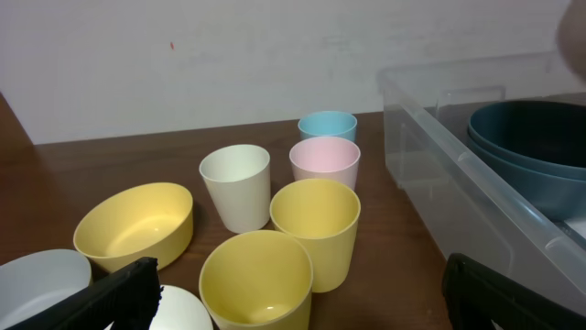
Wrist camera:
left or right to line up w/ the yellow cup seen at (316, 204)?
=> Right.
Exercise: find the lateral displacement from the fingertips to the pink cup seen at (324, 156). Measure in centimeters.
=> Right by 3.5 cm.
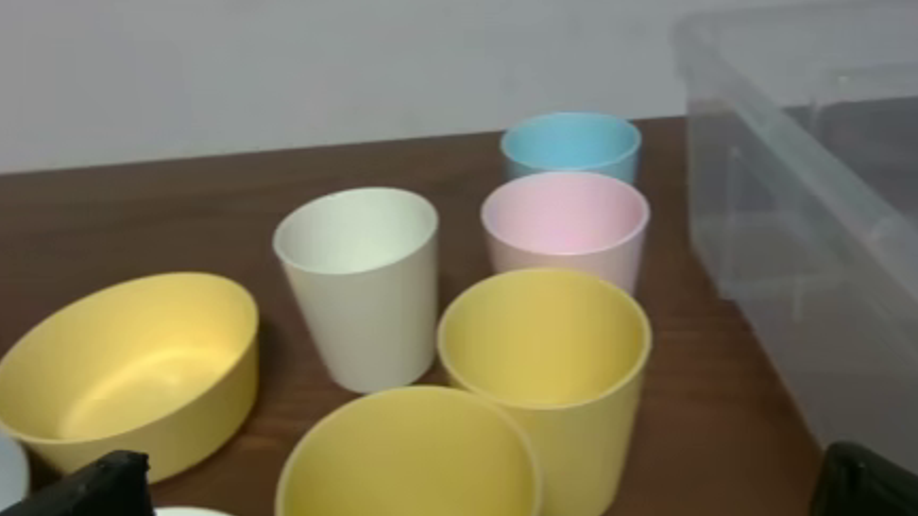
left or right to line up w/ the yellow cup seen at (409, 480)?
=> Left.
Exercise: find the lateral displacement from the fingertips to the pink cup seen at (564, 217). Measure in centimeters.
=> Right by 4.9 cm.
